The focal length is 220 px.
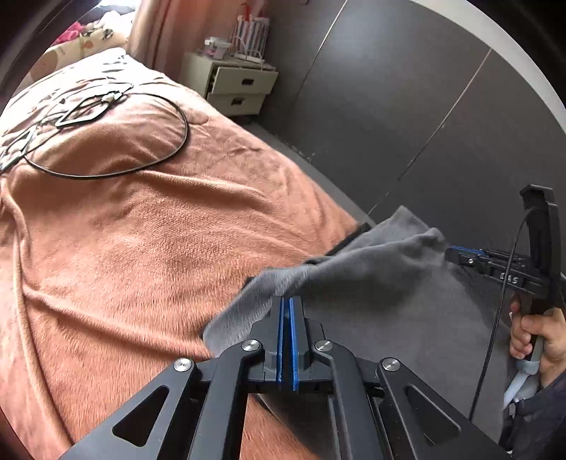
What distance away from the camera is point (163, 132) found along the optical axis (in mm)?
210

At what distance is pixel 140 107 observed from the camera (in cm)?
19.9

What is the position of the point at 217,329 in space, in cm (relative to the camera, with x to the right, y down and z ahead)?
(-4.2, 5.4, 12.6)

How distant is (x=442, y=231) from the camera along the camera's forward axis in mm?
855

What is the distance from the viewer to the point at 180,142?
0.734ft

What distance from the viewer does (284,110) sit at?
112.9 centimetres

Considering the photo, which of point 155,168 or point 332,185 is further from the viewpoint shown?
point 332,185

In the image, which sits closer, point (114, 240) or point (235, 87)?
point (114, 240)

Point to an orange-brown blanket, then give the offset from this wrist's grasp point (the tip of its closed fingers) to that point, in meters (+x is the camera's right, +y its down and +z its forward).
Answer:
[141, 230], offset (-0.127, -0.047, 0.033)

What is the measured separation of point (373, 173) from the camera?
38.90 inches

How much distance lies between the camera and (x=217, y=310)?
5.98 inches

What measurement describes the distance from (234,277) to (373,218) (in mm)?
1072

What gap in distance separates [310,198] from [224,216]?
4.55 inches

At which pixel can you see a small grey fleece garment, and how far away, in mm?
[371,268], 172 mm

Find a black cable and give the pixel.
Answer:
(187, 131)

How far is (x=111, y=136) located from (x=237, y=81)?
38.82 inches

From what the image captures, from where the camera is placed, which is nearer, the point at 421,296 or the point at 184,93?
the point at 421,296

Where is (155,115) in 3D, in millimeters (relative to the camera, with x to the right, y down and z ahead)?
(-167, -166, 209)

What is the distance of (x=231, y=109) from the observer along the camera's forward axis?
103.3 cm

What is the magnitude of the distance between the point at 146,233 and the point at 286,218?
0.14 meters
